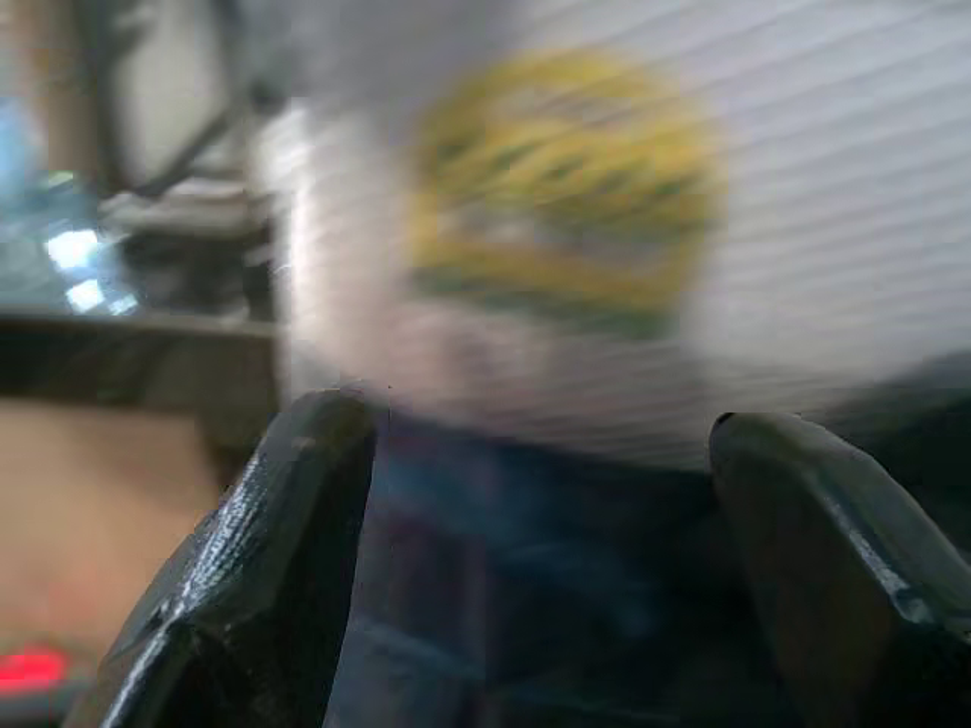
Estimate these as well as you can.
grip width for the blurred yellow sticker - 3.2in
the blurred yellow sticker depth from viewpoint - 6.5in
